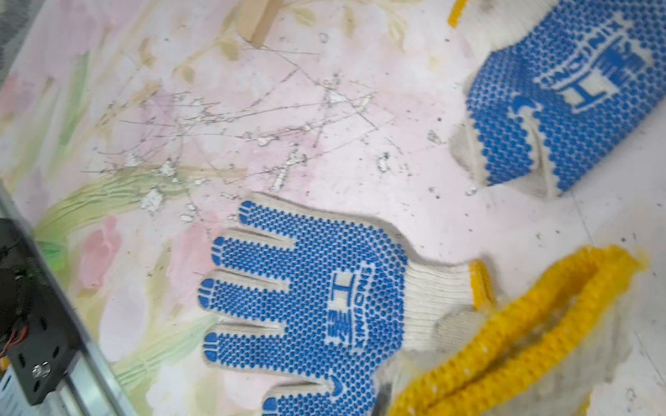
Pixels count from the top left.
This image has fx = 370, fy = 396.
Prompt: From this vantage point, how far off is the point at [261, 284] (inches)? No need to be exact. Leave out the unit.
Response: 11

Prompt: Tell me if the point at [664, 364] is beyond 4 inches from the camera.
Response: yes

Prompt: Estimate, in the real 3D scene, the distance from the point at [664, 364] to the point at [92, 208]. Report lengths in inches. No need to be exact. Leave out the unit.
Response: 19

